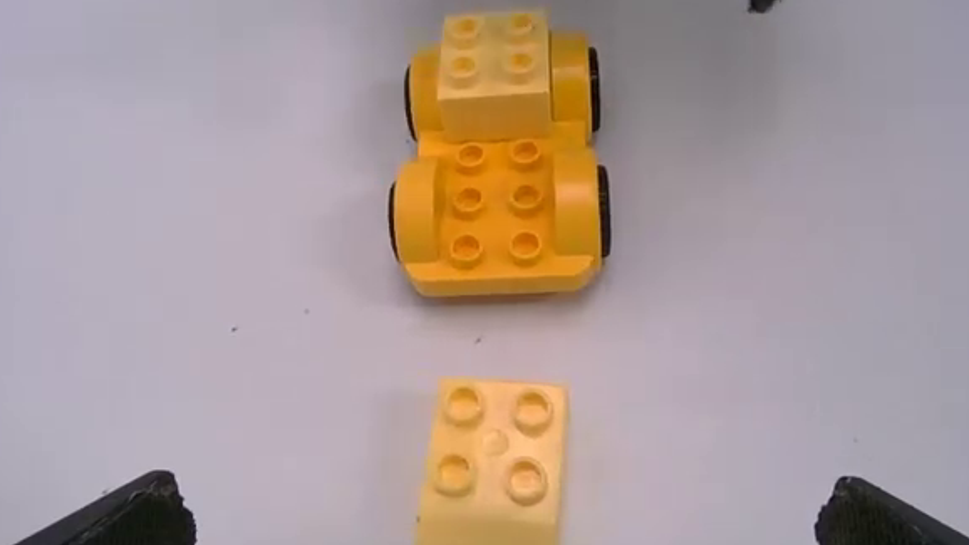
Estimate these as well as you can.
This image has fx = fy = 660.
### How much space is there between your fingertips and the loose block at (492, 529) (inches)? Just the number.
2.1

